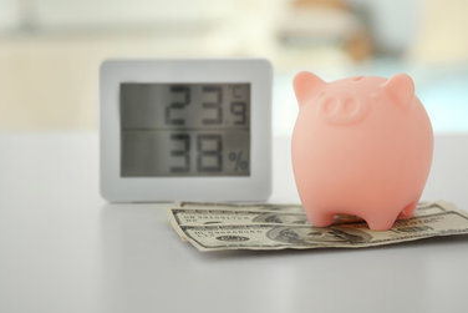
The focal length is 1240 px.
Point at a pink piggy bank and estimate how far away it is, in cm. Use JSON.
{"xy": [360, 149], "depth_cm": 56.9}
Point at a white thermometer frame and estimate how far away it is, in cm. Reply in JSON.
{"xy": [186, 182], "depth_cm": 65.7}
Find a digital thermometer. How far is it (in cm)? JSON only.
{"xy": [186, 130], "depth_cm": 65.8}
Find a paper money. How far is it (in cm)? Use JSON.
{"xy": [304, 233], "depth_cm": 57.5}
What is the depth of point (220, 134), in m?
0.657
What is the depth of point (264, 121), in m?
0.654
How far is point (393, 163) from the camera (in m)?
0.571
